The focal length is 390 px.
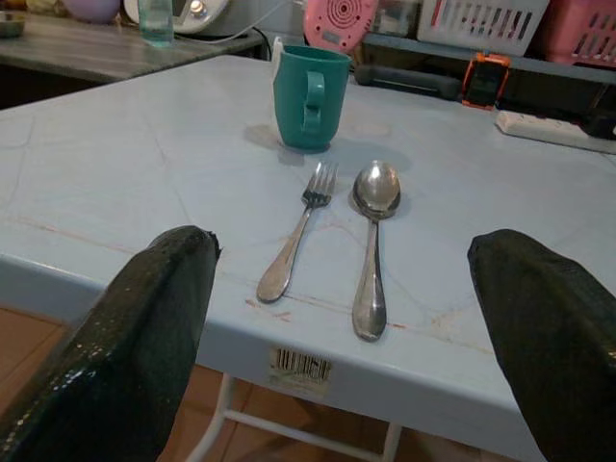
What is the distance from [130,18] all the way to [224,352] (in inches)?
44.09

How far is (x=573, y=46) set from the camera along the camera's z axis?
0.743m

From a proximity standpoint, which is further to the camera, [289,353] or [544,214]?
[544,214]

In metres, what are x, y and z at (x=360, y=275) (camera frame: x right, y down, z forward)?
(0.033, 0.033, 0.250)

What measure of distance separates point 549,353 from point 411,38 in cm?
86.4

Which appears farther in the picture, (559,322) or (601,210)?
(601,210)

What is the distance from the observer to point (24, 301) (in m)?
0.235

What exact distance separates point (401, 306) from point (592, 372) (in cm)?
17.2

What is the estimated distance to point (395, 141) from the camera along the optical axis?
0.490m

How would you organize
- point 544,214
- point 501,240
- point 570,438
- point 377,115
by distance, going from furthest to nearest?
1. point 377,115
2. point 544,214
3. point 501,240
4. point 570,438

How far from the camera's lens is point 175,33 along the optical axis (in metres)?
0.939

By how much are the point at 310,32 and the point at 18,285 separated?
2.287ft

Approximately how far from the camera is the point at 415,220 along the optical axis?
0.320 meters

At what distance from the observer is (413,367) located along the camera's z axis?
19.3 cm

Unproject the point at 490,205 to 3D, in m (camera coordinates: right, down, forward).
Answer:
(0.170, -0.018, 0.365)

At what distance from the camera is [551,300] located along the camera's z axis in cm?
7.0

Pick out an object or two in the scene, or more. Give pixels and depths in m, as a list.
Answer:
- fork (295, 237): 0.276 m
- mug (308, 97): 0.355 m

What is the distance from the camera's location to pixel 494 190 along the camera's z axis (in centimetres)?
39.9
